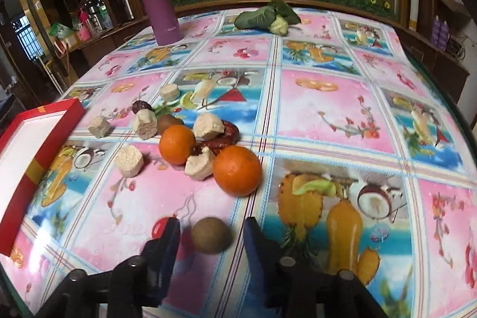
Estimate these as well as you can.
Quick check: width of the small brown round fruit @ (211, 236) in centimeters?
I'd estimate 2.4 centimetres.
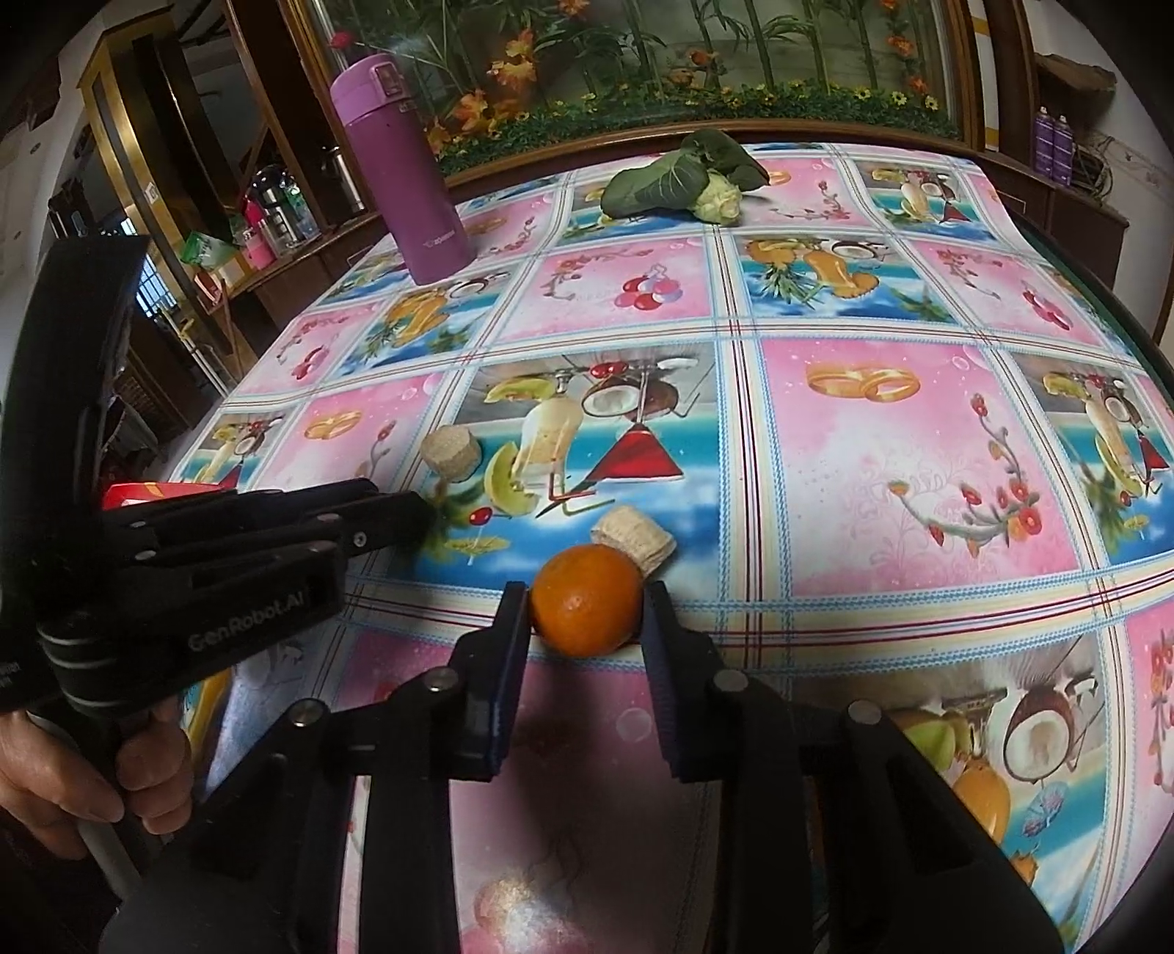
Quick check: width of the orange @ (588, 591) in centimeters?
I'd estimate 2.9 centimetres.
